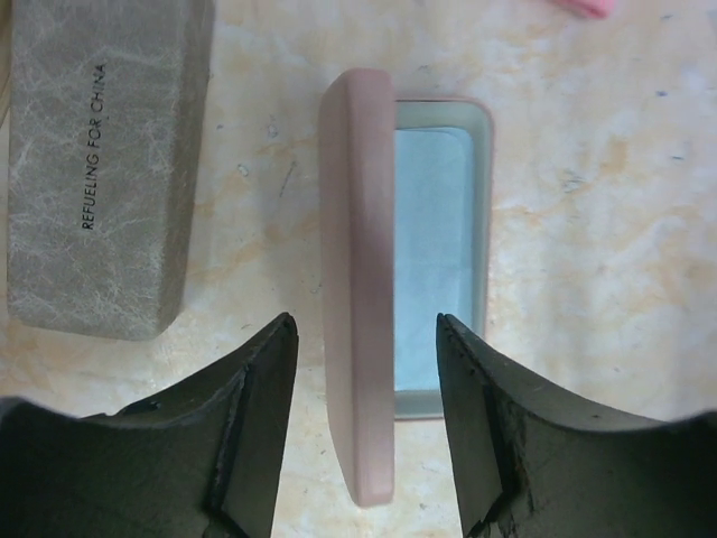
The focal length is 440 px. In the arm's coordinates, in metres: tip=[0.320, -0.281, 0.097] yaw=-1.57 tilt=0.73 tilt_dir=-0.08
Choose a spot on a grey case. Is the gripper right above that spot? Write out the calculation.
Grey case: pixel (110, 75)
Where the gripper would land: (367, 325)
Error right in the image ≈ -0.099 m
Error up in the image ≈ 0.093 m
Image right, in the arm's axes = (cos(yaw), sin(yaw)) = (cos(-1.57), sin(-1.57)) = (0.001, -1.000)
Image up, in the arm's axes = (-sin(yaw), cos(yaw)) = (1.000, 0.001)
Move = error right × image right + error up × image up = -0.099 × (0.001, -1.000) + 0.093 × (1.000, 0.001) = (0.093, 0.099) m
Goal = tip + move = (0.320, -0.281) + (0.093, 0.099) = (0.413, -0.182) m
Distance to move = √(0.093² + 0.099²) = 0.136 m
Lined up (within 0.02 m)? 0.136 ≥ 0.02, so no
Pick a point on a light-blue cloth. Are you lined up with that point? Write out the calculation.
Light-blue cloth: pixel (434, 157)
Where the gripper would land: (367, 325)
Error right in the image ≈ 0.038 m
Error up in the image ≈ 0.064 m
Image right, in the arm's axes = (cos(yaw), sin(yaw)) = (cos(-1.57), sin(-1.57)) = (0.001, -1.000)
Image up, in the arm's axes = (-sin(yaw), cos(yaw)) = (1.000, 0.001)
Move = error right × image right + error up × image up = 0.038 × (0.001, -1.000) + 0.064 × (1.000, 0.001) = (0.064, -0.038) m
Goal = tip + move = (0.320, -0.281) + (0.064, -0.038) = (0.384, -0.319) m
Distance to move = √(0.064² + (-0.038)²) = 0.074 m
Lined up (within 0.02 m)? 0.074 ≥ 0.02, so no
